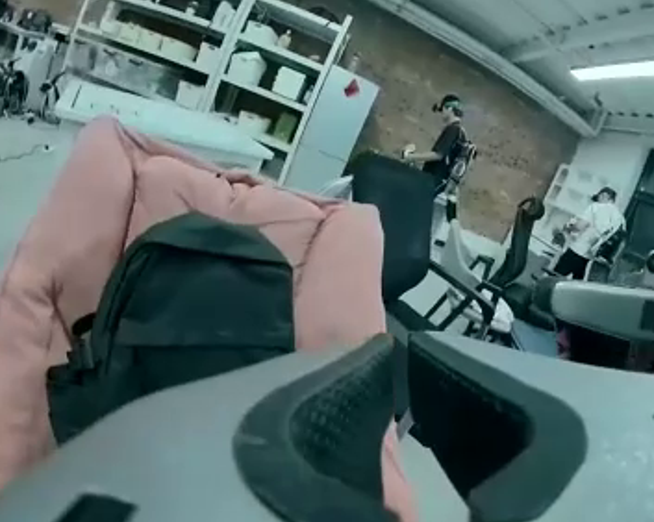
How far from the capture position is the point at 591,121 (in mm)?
2662

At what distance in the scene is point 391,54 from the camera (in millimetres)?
2769

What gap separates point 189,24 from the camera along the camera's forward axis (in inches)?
90.31

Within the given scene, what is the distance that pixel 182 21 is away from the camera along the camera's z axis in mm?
2255

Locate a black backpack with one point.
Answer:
(180, 302)

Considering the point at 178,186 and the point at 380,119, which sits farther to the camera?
the point at 380,119

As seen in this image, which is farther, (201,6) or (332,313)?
(201,6)

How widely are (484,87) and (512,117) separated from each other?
2.118ft

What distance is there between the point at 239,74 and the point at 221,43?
497 millimetres

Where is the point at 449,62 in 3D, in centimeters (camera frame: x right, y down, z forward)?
(149.2, -255.4, 276.5)

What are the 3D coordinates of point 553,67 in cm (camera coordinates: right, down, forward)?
(275.9, -236.3, 219.8)

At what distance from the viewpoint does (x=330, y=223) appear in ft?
2.066

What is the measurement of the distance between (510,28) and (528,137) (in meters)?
1.722

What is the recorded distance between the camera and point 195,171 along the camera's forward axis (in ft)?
1.758

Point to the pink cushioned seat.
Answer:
[23, 317]

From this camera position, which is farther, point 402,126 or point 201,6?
point 402,126

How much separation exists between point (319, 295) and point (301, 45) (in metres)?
3.167

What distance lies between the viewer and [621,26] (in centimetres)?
92.4

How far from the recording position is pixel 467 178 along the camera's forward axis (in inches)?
138.06
